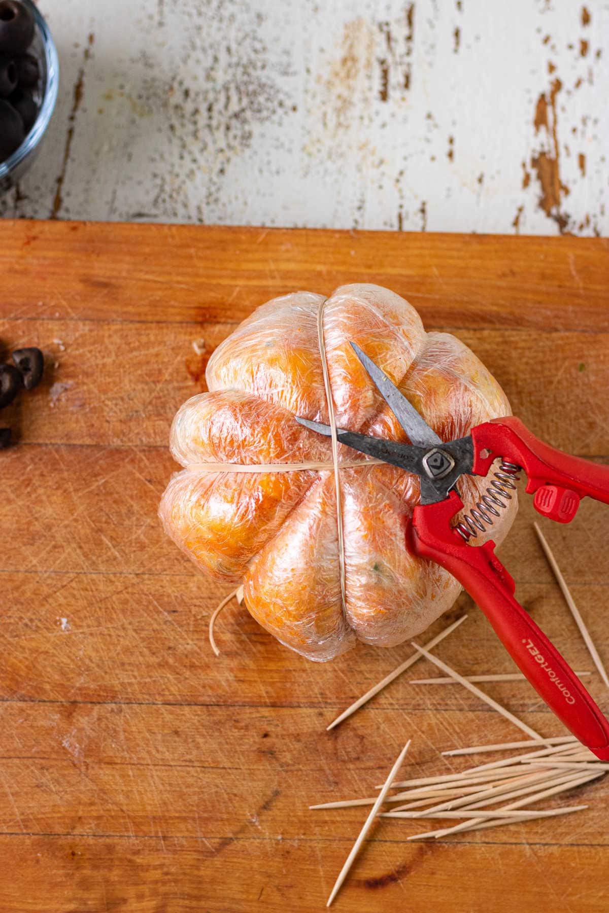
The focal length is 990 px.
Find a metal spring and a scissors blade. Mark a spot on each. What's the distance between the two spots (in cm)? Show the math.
Metal spring: pixel (491, 501), depth ≈ 34.2 cm
Scissors blade: pixel (374, 447), depth ≈ 32.5 cm
Offset across the image ≈ 4.5 cm
Depth offset = 34.2 - 32.5 = 1.7 cm
Total distance = √(offset across the image² + depth offset²) = √(4.5² + 1.7²) = 4.8 cm
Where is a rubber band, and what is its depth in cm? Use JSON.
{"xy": [333, 449], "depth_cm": 32.6}
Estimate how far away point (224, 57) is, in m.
0.467
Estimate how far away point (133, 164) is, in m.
0.459
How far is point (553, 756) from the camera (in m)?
0.378
